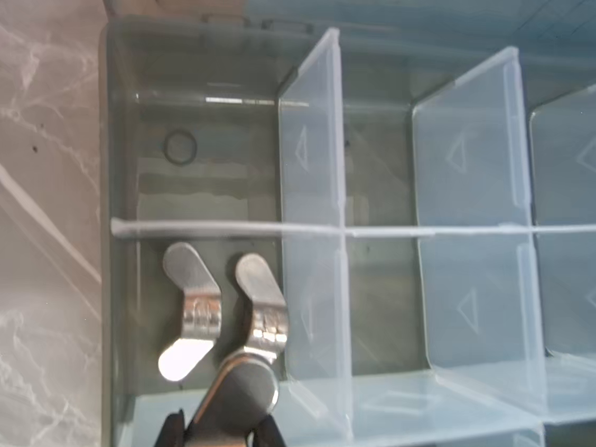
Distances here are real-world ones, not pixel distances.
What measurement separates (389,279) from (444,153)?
0.061m

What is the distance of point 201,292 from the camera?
138 mm

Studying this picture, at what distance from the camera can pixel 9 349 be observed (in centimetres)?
12.4

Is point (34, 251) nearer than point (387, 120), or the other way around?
point (34, 251)

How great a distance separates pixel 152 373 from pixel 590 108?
23.1 cm

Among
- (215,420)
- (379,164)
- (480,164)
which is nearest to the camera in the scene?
(215,420)

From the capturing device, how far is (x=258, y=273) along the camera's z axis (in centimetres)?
15.3

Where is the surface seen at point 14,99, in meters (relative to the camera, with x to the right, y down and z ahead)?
(-0.122, -0.051, 0.132)

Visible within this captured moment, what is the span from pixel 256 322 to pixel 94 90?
11.9 centimetres

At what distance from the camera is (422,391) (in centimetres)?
16.5

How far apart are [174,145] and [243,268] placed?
0.200ft

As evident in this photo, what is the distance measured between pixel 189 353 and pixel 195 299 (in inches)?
0.83

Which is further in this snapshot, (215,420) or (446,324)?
(446,324)

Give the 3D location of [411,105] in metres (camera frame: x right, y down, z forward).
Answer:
(0.054, -0.055, 0.198)

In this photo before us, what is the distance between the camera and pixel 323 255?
0.131 metres

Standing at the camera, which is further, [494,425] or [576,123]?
[576,123]

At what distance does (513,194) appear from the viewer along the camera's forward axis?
149 millimetres

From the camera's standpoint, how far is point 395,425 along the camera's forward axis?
131 millimetres

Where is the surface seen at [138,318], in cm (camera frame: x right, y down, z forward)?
(-7.0, 3.9, 14.3)

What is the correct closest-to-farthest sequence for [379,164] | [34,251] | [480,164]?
[34,251]
[480,164]
[379,164]

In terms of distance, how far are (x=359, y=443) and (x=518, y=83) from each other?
131 mm

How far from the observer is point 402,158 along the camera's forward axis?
19.9 centimetres

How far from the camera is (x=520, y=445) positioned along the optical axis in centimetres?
14.6
